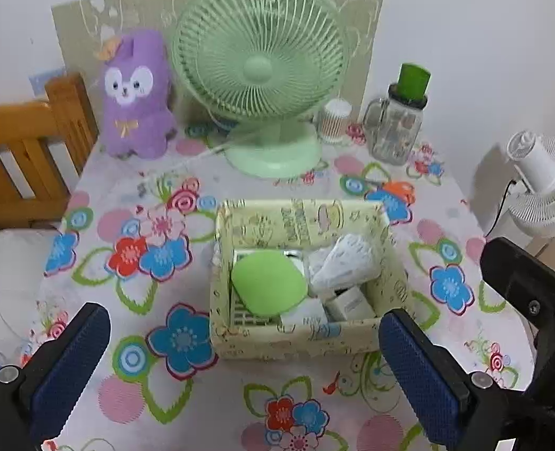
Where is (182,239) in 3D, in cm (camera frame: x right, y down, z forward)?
(-13.2, 2.0, 43.8)

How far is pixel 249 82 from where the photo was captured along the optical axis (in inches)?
13.89

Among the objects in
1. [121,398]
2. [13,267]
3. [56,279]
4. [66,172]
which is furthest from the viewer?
[66,172]

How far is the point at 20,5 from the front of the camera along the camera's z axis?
339 millimetres

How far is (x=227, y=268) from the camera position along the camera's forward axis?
1.131 ft

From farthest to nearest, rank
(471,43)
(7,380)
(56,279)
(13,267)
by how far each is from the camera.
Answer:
(471,43), (13,267), (56,279), (7,380)

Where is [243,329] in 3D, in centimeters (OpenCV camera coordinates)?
(-2.7, 8.9, 26.6)

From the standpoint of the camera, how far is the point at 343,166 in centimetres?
56.5

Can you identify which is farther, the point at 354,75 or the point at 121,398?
the point at 354,75

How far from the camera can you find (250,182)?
1.710 ft

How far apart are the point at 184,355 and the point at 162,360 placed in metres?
0.027

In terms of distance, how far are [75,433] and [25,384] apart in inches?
12.47

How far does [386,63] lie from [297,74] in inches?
12.98

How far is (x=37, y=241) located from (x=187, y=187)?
30.8 cm

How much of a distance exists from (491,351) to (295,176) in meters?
0.414

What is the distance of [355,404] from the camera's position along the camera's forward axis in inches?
12.46

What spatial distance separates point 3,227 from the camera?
2.338 ft

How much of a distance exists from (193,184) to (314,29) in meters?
0.308

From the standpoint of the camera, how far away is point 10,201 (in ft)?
2.165

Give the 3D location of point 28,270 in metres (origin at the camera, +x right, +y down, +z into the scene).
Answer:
(-0.415, 0.082, 0.426)

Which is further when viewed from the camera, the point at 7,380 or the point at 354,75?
the point at 354,75

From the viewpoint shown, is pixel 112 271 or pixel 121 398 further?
pixel 112 271

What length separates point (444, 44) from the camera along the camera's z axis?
1.746ft
